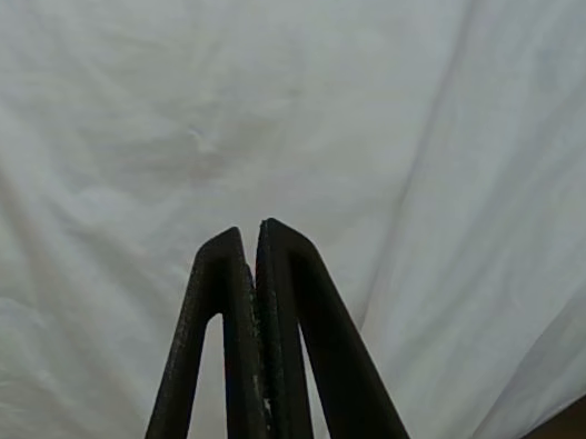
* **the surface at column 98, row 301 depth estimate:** 0.48 m
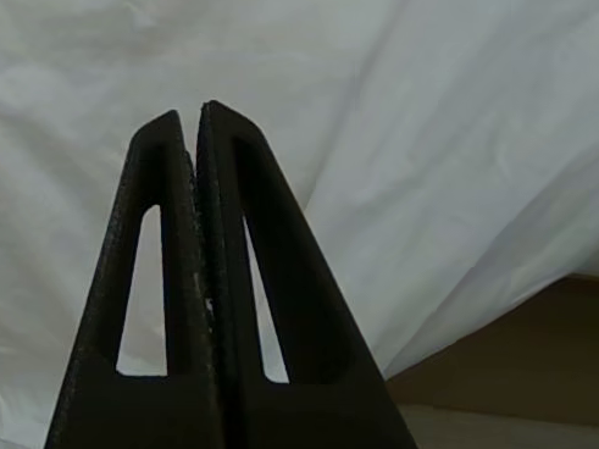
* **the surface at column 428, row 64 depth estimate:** 0.45 m
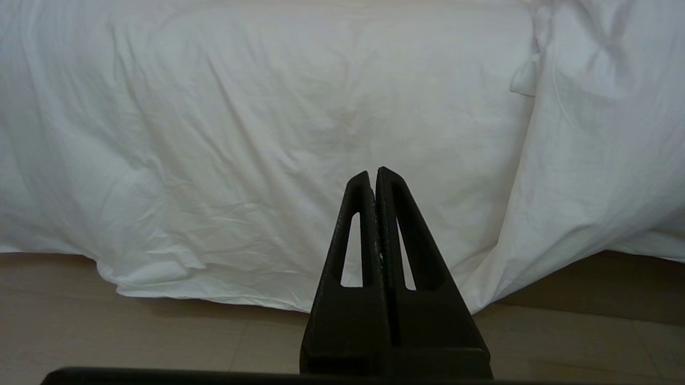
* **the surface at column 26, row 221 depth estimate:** 0.70 m
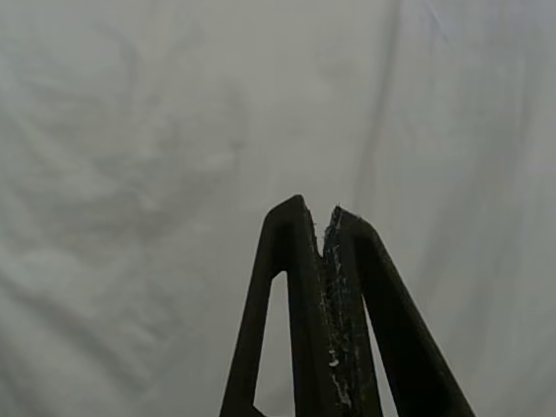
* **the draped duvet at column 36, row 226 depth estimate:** 0.40 m
